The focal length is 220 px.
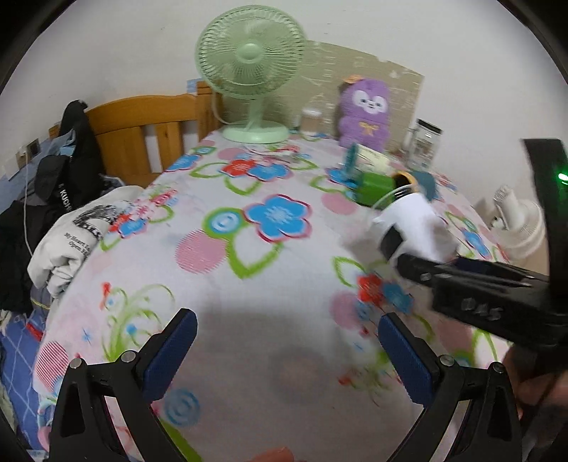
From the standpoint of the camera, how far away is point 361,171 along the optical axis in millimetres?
325

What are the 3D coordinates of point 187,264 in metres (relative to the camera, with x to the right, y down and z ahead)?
(-0.097, 0.016, 0.201)

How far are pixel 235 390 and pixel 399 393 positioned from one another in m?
0.129

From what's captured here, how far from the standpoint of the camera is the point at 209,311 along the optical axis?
6.68 inches

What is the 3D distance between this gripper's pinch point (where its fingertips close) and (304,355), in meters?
0.055

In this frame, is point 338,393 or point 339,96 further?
point 339,96

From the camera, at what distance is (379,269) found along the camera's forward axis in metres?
0.224

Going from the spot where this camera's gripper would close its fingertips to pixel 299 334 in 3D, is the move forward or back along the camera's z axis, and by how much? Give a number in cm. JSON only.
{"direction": "forward", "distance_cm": 3.5}

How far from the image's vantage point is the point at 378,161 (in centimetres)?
32.1

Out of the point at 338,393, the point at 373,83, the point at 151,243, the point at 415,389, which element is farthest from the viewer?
the point at 373,83

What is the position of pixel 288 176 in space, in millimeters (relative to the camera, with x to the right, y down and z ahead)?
(4, -119, 348)

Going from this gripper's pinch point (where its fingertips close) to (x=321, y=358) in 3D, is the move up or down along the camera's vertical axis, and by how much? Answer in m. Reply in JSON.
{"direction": "down", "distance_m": 0.050}

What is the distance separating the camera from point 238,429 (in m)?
0.106

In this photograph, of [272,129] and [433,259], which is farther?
[272,129]

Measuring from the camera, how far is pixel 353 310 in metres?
0.186

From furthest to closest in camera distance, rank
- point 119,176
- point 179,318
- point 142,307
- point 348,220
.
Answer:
point 119,176
point 348,220
point 142,307
point 179,318

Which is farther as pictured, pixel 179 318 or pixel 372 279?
pixel 372 279

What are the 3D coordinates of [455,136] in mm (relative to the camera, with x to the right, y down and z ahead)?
(564, -370, 488)

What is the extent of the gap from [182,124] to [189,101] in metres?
0.095

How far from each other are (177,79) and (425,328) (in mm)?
804

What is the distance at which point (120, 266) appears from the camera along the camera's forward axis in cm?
18.4

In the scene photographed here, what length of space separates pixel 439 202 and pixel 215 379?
49.4cm

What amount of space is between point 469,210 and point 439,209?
154 millimetres

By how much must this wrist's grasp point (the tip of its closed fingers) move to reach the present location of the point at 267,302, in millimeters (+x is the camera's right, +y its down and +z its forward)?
(-16, 12, 53)

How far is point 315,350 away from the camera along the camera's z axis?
0.513 ft

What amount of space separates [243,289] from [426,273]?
0.150 m

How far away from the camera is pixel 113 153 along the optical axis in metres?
0.585
